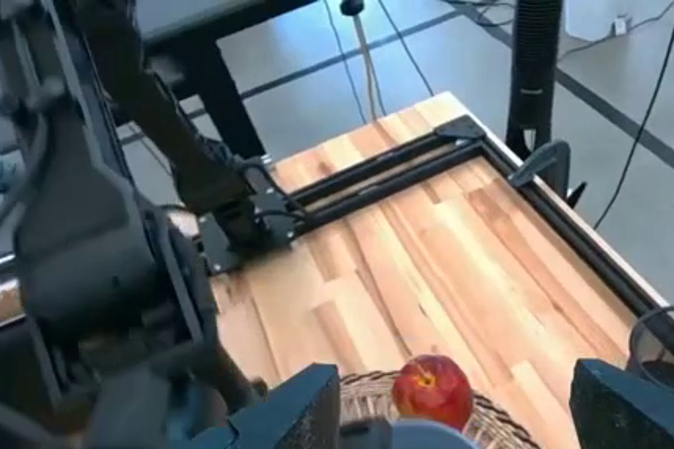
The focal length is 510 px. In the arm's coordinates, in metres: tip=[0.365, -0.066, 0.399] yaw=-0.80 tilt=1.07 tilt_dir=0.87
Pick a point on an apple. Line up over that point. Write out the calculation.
Apple: pixel (434, 386)
Spot straight below the gripper: below the image
Offset right in the image ≈ -0.047 m
Offset up in the image ≈ 0.170 m
Image right, in the arm's axes = (cos(yaw), sin(yaw)) = (cos(-0.80), sin(-0.80)) = (0.697, -0.717)
Image up, in the arm's axes = (-sin(yaw), cos(yaw)) = (0.717, 0.697)
Move = offset right · image right + offset up · image up = -0.047 · (0.697, -0.717) + 0.170 · (0.717, 0.697) = (0.089, 0.152) m
Goal = tip + move = (0.365, -0.066) + (0.089, 0.152) = (0.454, 0.086) m
Distance to move = √(0.089² + 0.152²) = 0.176 m
Lined up already (within 0.02 m)? 0.176 ≥ 0.02, so no
